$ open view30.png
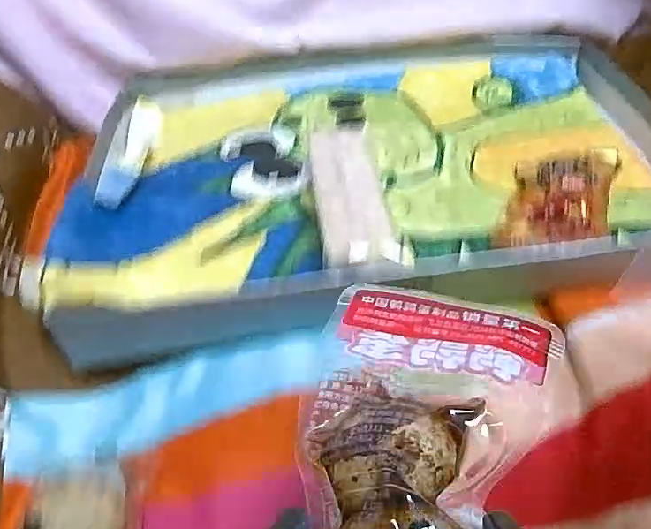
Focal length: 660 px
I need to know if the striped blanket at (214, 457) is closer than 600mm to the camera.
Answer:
Yep.
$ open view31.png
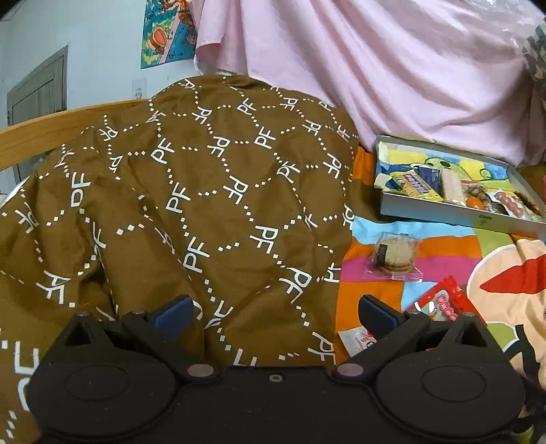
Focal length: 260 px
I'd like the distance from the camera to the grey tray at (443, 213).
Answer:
About 307mm.
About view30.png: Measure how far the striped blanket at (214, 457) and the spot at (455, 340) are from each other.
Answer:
About 146mm.
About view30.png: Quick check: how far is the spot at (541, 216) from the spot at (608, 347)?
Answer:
About 90mm.
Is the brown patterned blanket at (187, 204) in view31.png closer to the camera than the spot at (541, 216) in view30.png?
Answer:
Yep.
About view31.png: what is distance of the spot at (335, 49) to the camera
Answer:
About 434mm.
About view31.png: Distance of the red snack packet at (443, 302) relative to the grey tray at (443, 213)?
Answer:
About 139mm.
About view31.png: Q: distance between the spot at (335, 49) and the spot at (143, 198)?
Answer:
About 497mm.
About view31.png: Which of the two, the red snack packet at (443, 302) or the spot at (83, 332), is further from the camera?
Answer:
The red snack packet at (443, 302).
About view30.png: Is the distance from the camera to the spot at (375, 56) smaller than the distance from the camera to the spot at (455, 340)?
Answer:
Nope.
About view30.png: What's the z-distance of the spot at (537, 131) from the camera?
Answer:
About 428mm.
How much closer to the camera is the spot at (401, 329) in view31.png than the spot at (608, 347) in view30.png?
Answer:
202mm.
